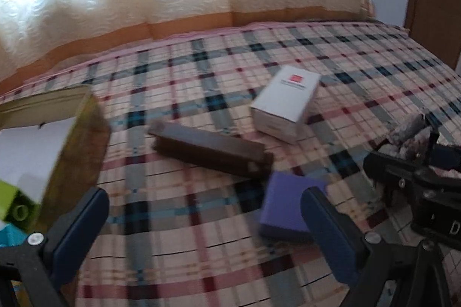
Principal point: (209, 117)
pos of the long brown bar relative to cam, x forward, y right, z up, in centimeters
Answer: (16.0, 0.5, -1.7)
